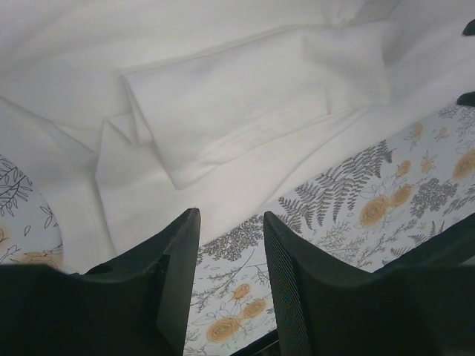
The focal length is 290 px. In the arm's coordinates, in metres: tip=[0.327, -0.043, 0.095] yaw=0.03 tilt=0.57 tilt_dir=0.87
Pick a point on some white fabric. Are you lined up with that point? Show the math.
White fabric: pixel (210, 107)
Going straight down, the gripper lands at: (193, 167)
Gap right in the picture ≈ 0.013 m
Gap up in the picture ≈ 0.042 m
Picture right, in the arm's axes = (cos(yaw), sin(yaw)) = (cos(0.03), sin(0.03)) = (1.000, 0.030)
Picture up, in the arm's axes = (-sin(yaw), cos(yaw)) = (-0.030, 1.000)
Move = gap right × picture right + gap up × picture up = 0.013 × (1.000, 0.030) + 0.042 × (-0.030, 1.000) = (0.012, 0.042) m
Goal = tip + move = (0.327, -0.043) + (0.012, 0.042) = (0.339, -0.001) m
Length of the move = √(0.012² + 0.042²) = 0.044 m
Lined up (within 0.02 m)? 0.044 ≥ 0.02, so no
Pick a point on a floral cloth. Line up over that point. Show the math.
Floral cloth: pixel (384, 200)
Going straight down, the gripper lands at: (193, 167)
Gap right in the picture ≈ 0.224 m
Gap up in the picture ≈ -0.084 m
Picture right, in the arm's axes = (cos(yaw), sin(yaw)) = (cos(0.03), sin(0.03)) = (1.000, 0.030)
Picture up, in the arm's axes = (-sin(yaw), cos(yaw)) = (-0.030, 1.000)
Move = gap right × picture right + gap up × picture up = 0.224 × (1.000, 0.030) + (-0.084) × (-0.030, 1.000) = (0.227, -0.077) m
Goal = tip + move = (0.327, -0.043) + (0.227, -0.077) = (0.554, -0.120) m
Length of the move = √(0.227² + (-0.077)²) = 0.240 m
Lined up to begin with (within 0.02 m)? 0.240 ≥ 0.02, so no
